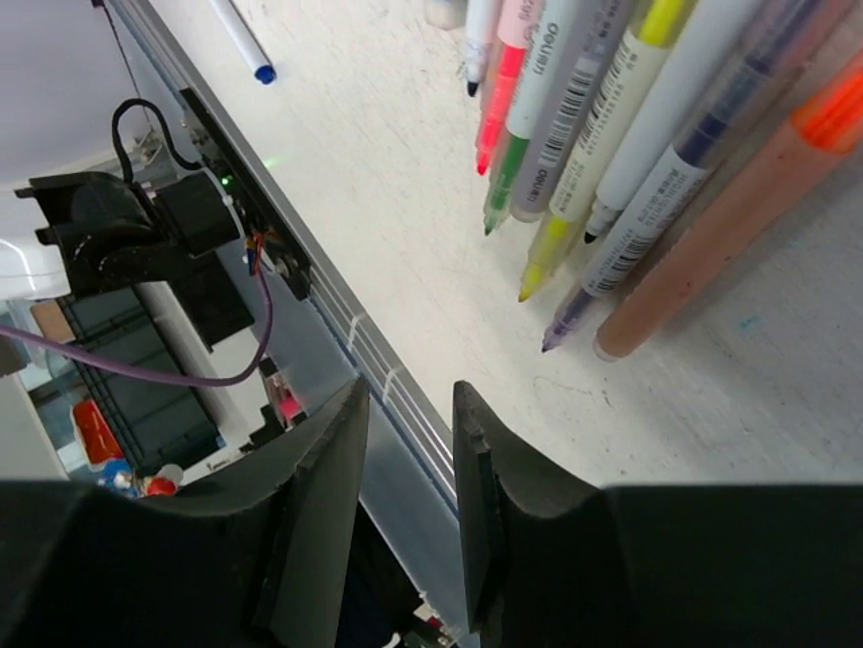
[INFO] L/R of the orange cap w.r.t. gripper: right
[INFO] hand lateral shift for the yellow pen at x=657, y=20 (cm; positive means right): +4.6
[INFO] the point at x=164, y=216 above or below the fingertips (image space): above
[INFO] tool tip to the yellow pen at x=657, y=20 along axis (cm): 2.1
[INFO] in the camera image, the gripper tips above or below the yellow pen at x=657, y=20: below
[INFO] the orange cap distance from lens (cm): 8.0
